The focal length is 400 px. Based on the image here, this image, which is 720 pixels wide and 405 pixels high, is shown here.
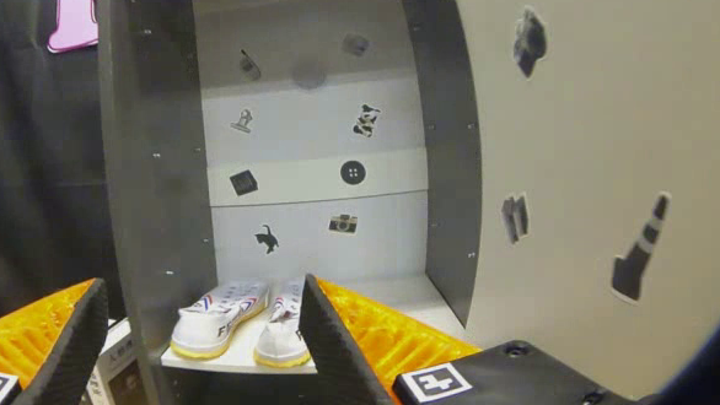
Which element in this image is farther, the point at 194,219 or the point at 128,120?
the point at 194,219

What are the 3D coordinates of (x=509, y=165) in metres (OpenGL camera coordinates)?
(0.126, 0.028, -0.319)

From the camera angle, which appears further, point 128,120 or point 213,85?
point 213,85

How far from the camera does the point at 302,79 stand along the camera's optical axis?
1.923 ft

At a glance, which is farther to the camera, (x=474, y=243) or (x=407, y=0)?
(x=407, y=0)

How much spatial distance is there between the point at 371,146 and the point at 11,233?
2.644 feet

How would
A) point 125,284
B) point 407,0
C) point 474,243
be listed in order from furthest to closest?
1. point 407,0
2. point 474,243
3. point 125,284

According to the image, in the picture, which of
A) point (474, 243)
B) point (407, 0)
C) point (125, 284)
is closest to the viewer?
point (125, 284)

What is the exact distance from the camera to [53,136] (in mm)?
659

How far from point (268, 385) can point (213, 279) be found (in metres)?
0.232

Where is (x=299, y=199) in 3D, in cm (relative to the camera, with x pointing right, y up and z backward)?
(-9.2, 0.5, -61.4)

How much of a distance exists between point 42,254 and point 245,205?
0.522 metres

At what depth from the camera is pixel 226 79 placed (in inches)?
22.58

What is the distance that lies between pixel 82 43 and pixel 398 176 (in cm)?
70.9

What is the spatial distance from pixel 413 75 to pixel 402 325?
1.796ft

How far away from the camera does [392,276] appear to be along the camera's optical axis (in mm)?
652

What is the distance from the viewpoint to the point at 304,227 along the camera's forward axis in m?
0.622

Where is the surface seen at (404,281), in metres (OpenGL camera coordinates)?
(0.078, -0.144, -0.635)

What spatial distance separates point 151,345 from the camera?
35.7 centimetres

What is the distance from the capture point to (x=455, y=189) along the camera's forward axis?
49.3 centimetres

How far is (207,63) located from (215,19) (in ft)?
0.290

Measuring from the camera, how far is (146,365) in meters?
0.346

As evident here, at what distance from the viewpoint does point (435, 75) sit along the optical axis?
1.643ft
